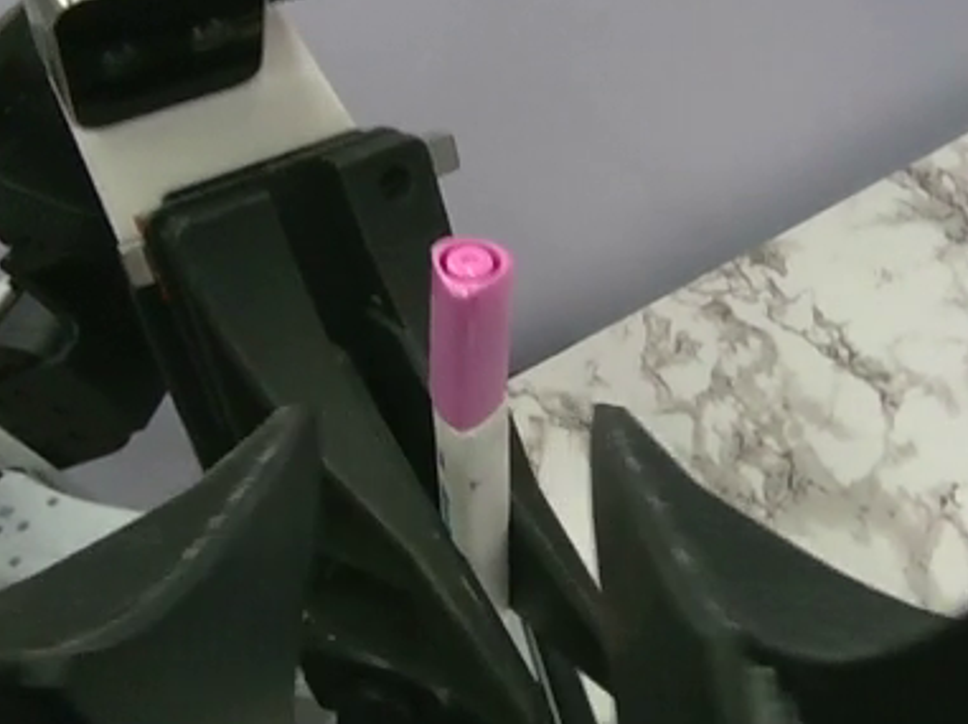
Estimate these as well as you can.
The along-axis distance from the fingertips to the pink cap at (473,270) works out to 1.6 cm.
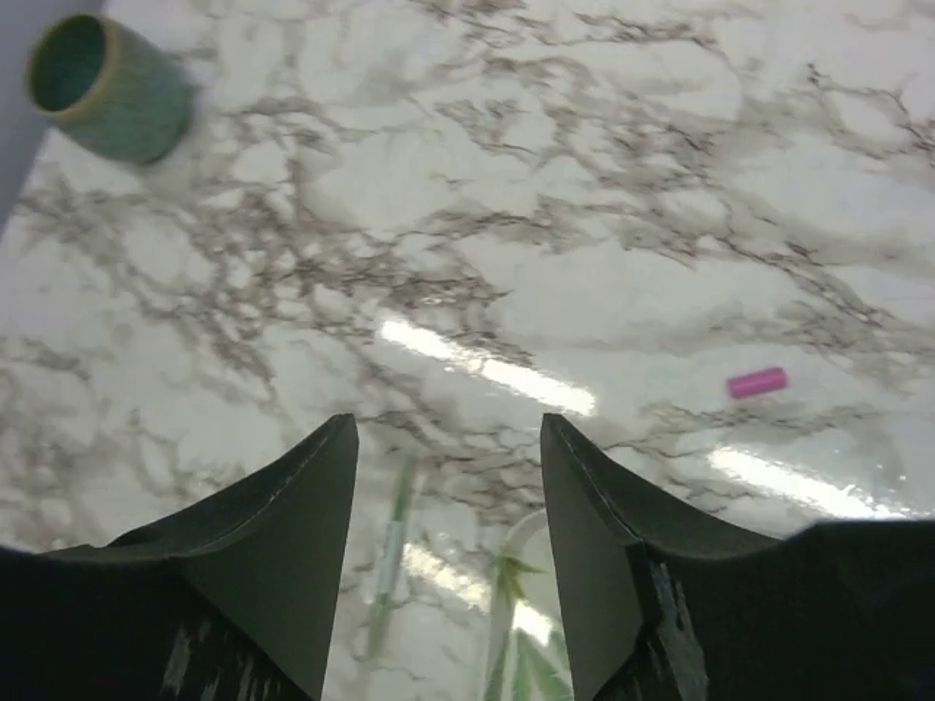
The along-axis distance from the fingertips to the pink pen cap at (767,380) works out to 12.2 cm.
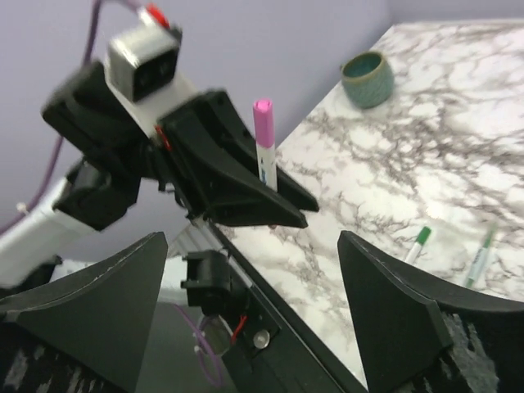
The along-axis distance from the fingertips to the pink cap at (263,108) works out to 8.6 cm.
